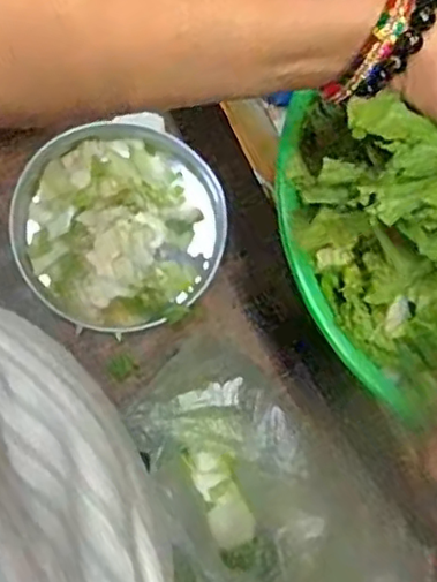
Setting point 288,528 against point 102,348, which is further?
point 102,348

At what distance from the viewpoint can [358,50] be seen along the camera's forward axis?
32.3cm

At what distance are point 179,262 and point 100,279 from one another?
9.5 centimetres

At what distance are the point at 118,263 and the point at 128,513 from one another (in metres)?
0.494

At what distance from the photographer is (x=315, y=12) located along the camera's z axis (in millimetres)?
309

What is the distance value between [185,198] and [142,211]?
7.5 cm

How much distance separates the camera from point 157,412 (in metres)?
0.635

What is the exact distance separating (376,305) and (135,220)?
39.3 centimetres

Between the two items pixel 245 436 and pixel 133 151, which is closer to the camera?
pixel 245 436

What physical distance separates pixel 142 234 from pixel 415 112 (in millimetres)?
478

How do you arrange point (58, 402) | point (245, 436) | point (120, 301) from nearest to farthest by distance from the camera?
point (58, 402), point (245, 436), point (120, 301)

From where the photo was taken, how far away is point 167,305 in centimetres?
80.3

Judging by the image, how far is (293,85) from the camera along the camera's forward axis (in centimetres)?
33.6

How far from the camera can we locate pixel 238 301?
2.850 feet

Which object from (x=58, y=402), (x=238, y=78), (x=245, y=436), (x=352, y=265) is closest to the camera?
(x=58, y=402)

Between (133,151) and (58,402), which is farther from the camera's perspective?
(133,151)

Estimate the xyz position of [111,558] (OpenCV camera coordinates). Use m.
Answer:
(-0.038, 0.093, 0.263)

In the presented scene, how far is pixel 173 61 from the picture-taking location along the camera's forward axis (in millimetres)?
304

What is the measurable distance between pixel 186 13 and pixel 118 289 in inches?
20.93

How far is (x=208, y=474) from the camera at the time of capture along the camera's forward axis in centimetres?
78.4

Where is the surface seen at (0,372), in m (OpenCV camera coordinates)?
(-0.086, 0.032, 0.282)

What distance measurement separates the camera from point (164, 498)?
64.8 centimetres

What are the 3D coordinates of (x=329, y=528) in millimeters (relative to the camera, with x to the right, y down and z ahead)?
(92, 199, 649)
